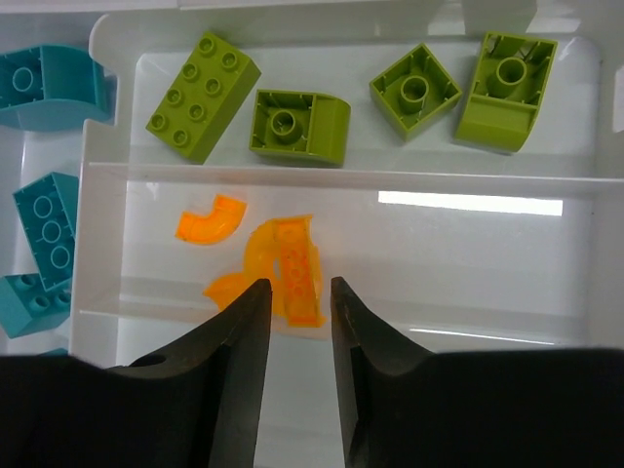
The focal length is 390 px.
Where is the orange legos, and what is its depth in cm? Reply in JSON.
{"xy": [212, 218], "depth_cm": 21.7}
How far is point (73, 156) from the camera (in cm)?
24.6
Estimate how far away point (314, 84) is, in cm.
21.5
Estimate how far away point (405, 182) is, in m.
0.198
